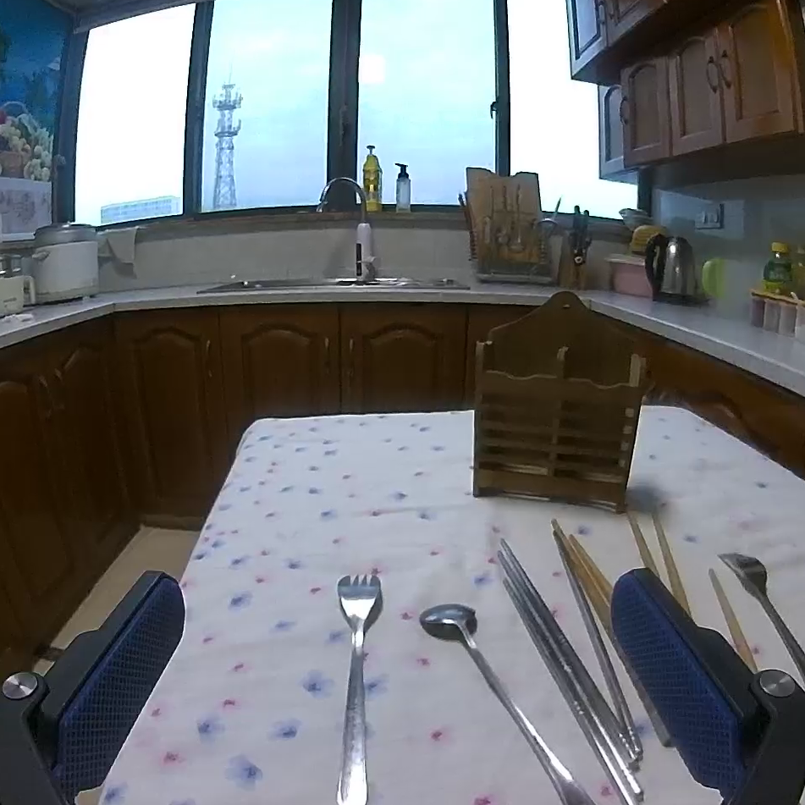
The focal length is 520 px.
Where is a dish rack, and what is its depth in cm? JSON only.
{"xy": [561, 385], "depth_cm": 42.0}
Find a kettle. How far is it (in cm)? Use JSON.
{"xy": [669, 263], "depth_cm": 144.6}
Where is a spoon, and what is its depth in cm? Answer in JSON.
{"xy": [449, 622], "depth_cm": 29.9}
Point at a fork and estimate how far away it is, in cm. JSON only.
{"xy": [359, 592], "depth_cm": 33.1}
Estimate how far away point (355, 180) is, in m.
1.922
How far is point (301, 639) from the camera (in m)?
0.290
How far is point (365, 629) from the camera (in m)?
0.299
